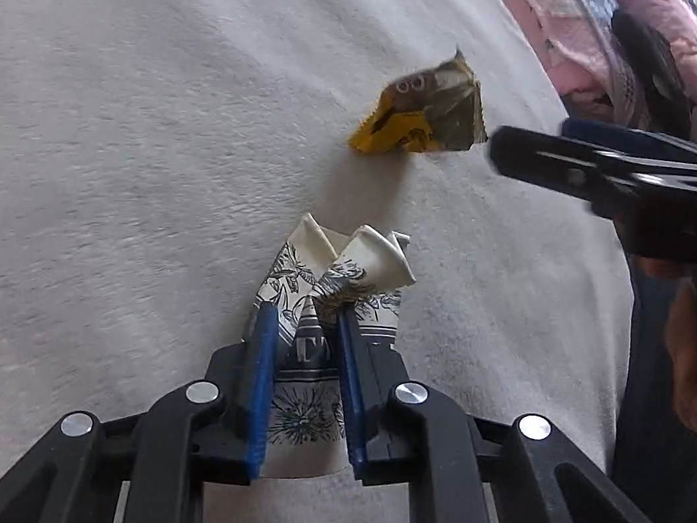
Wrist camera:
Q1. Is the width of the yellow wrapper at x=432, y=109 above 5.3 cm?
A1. No.

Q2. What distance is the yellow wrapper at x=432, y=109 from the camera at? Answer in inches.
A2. Maybe 7.0 in.

